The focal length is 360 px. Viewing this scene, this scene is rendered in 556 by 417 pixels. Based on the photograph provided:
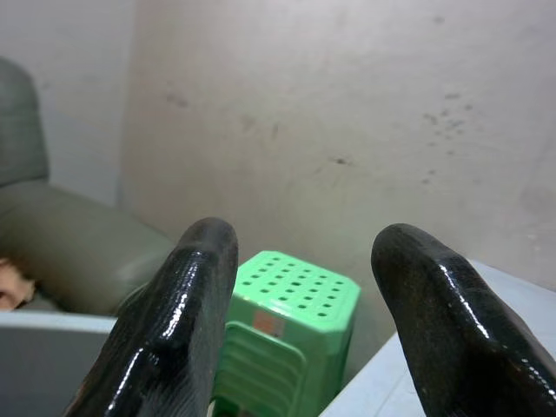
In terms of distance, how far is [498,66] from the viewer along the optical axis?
2.512 ft

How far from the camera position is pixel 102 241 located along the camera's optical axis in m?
0.801

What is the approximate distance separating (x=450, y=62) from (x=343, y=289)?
0.561 meters

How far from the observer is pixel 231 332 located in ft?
2.242

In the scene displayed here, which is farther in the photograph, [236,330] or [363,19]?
[363,19]

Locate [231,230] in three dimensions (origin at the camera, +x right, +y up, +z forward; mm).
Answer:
(-14, -6, 99)

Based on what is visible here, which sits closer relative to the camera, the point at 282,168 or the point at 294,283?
the point at 294,283

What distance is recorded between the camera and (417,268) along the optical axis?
7.8cm

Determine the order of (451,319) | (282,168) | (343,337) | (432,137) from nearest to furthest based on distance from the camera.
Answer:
(451,319) → (343,337) → (432,137) → (282,168)

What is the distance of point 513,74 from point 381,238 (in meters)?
0.870

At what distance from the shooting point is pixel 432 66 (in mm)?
791

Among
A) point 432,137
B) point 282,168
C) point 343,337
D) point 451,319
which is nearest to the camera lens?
point 451,319

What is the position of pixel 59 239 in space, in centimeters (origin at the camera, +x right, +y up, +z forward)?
(-51.0, -7.1, 80.2)

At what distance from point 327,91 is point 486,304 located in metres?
0.899

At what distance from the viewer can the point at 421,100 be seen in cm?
80.1

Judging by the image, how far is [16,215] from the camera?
33.72 inches

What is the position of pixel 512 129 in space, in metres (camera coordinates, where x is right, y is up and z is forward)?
(0.506, 0.173, 0.763)

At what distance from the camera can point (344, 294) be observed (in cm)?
75.8

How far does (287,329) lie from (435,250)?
604 millimetres

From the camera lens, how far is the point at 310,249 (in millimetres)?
954

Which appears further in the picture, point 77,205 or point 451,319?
point 77,205

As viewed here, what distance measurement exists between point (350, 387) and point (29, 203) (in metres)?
0.927

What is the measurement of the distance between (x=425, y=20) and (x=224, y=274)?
2.958 ft
